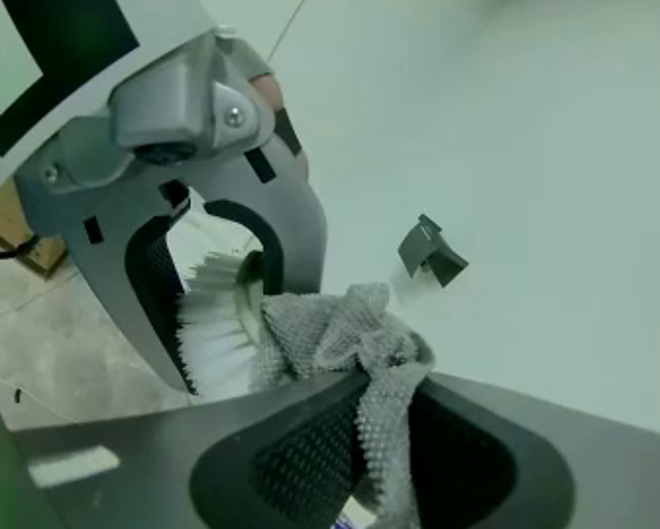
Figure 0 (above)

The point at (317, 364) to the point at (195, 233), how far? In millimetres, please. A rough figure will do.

approximately 1351 mm

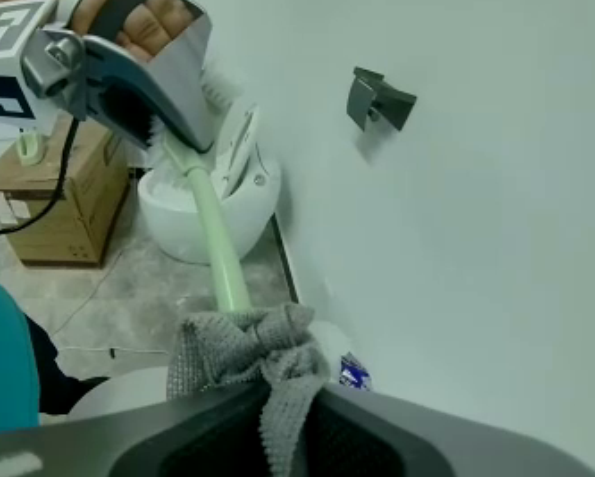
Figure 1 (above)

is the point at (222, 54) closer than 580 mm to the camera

no

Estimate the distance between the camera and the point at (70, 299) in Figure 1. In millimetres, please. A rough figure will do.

approximately 1154 mm

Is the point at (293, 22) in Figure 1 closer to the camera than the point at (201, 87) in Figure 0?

no

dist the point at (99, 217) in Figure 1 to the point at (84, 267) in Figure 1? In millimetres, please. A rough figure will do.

approximately 303 mm

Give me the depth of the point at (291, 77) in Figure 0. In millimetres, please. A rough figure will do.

approximately 1395 mm

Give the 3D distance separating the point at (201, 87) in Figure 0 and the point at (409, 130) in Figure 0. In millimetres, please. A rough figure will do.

approximately 1424 mm

